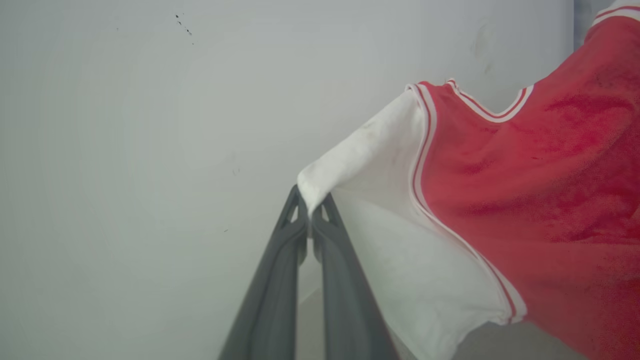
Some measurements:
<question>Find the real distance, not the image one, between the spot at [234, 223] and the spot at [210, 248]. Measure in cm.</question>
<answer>6.2</answer>
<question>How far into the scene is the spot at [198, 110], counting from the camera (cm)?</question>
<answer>36.6</answer>
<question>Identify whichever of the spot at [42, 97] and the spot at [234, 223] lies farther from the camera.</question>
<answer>spot at [234, 223]</answer>
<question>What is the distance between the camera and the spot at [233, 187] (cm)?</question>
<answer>42.3</answer>
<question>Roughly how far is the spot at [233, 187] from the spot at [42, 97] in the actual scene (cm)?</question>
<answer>27.0</answer>
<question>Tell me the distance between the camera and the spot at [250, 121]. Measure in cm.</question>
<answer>40.1</answer>
